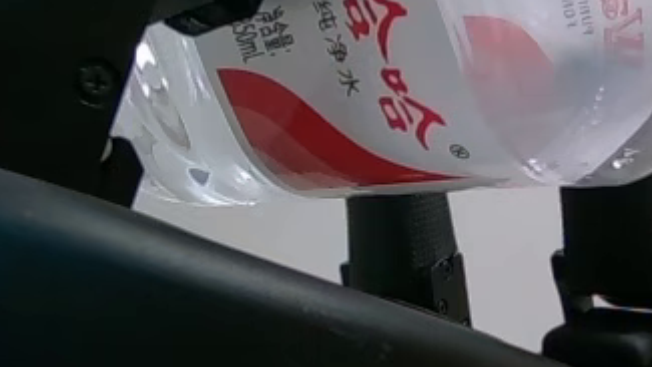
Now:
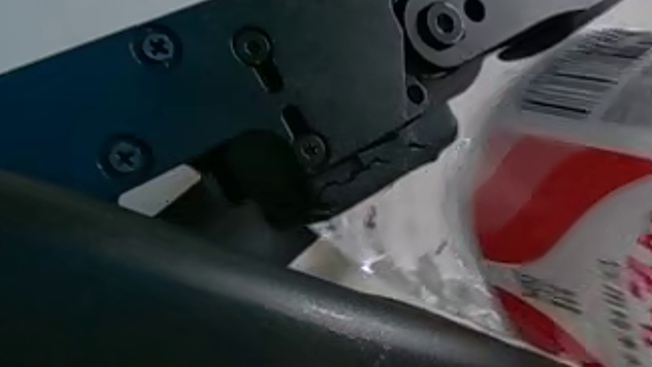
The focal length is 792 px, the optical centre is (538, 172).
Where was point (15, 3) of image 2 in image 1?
out of view
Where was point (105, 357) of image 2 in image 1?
on the gripper
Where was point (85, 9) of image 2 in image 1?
out of view
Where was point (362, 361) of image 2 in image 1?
on the gripper
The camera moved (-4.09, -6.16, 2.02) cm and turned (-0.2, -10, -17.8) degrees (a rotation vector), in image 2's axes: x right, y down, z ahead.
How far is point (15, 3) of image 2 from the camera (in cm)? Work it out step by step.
Match in image 1: out of view, so can't triangulate
Depth by eye ≈ 13.6 cm
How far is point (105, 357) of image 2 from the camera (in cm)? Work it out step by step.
Match in image 1: it moves with the camera, so can't triangulate
Depth by eye ≈ 5.3 cm
